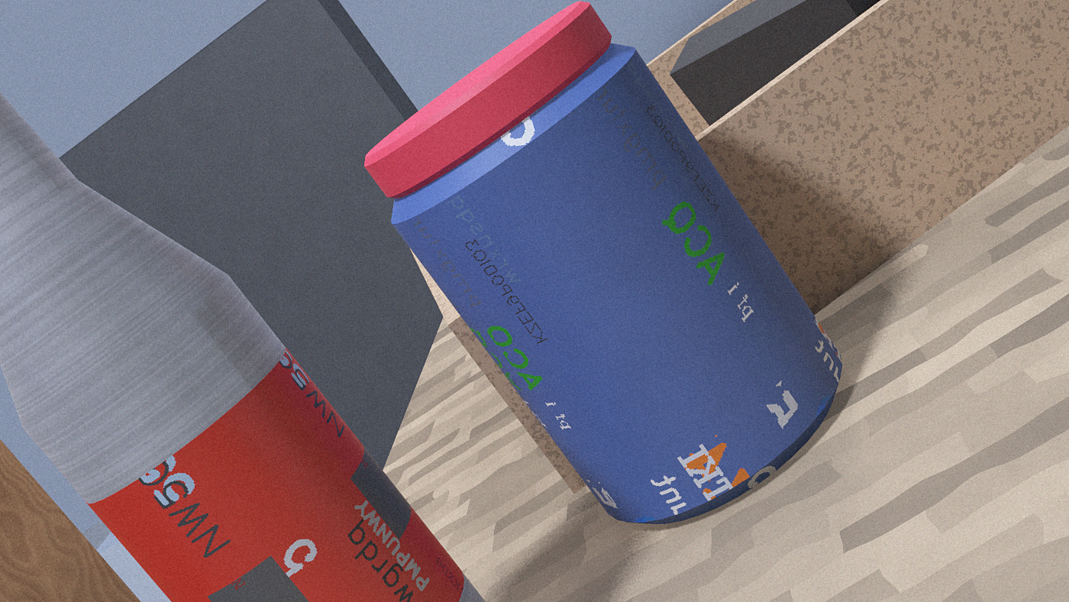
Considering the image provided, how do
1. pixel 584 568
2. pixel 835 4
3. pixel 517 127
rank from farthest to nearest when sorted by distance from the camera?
pixel 835 4 > pixel 584 568 > pixel 517 127

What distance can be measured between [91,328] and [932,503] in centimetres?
19.8

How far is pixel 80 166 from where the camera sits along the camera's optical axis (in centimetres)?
264.8

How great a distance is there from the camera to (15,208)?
289mm

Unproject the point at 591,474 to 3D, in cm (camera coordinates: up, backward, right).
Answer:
(-5.1, -38.2, 1.7)

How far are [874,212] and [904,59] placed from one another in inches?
2.11

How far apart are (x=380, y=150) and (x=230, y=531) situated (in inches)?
4.61

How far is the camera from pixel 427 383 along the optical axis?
0.725 m

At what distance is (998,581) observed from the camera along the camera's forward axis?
0.265 meters

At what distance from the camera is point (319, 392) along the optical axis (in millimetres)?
322

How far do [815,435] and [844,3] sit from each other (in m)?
0.205

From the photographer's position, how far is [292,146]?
261.1cm

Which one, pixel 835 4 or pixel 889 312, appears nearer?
pixel 889 312

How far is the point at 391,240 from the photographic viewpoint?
2.659 metres

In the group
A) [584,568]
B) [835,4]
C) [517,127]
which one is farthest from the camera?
[835,4]

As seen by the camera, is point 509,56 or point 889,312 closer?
point 509,56

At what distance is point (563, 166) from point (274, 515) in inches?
4.61

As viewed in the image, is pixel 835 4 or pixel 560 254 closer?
pixel 560 254

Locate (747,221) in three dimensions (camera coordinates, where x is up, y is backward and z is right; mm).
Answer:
(23, -377, 62)

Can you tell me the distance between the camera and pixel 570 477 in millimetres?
448

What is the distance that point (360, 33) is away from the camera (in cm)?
267.0

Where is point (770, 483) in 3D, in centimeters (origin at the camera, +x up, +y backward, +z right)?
(-5.2, -36.4, 6.7)
